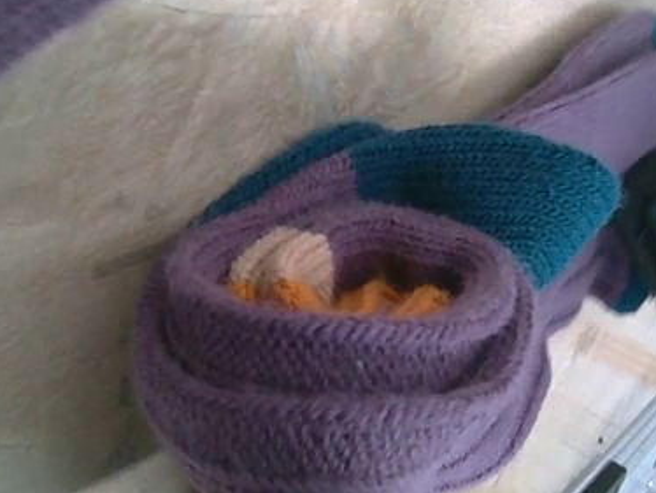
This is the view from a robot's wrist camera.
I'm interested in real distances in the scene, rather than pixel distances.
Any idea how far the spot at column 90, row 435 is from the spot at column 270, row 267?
Straight-line distance, the spot at column 90, row 435 to the spot at column 270, row 267: 0.034 meters.
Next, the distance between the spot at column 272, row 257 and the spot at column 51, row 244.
A string stretched from the spot at column 272, row 257 to the spot at column 51, row 244 would measure 0.025 meters.
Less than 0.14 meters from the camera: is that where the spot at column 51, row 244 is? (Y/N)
Y
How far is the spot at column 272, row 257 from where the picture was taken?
The camera depth at the spot at column 272, row 257 is 0.081 meters.
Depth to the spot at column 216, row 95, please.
The spot at column 216, row 95 sits 0.082 meters from the camera.
